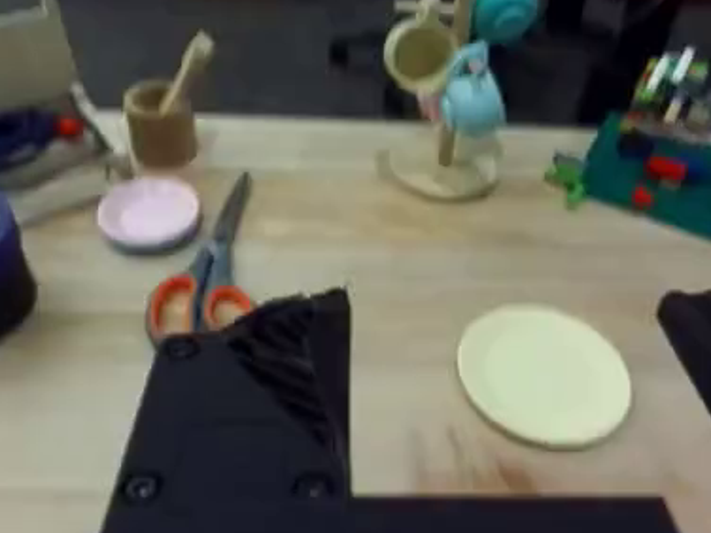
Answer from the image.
Can you tell how far the small pink round dish at (150, 212) is from the camera, in cm? 56.9cm
Do you think the spot at pixel (27, 36) or the cream-yellow round plastic plate at (547, 377) is closer to the camera? The cream-yellow round plastic plate at (547, 377)
What is the Euclidean distance between the cream-yellow round plastic plate at (547, 377) and the spot at pixel (27, 36), in cm? 50.8cm
Quick one: the spot at pixel (541, 55) or the spot at pixel (452, 276), which is farther out from the camera? The spot at pixel (541, 55)
Depth reading at the spot at pixel (498, 464), in cm? 42.3cm
distance from camera to the spot at pixel (636, 382), in cm? 47.4cm
Taking 30cm as the threshold, is the spot at pixel (494, 450) beyond it from the camera? Yes
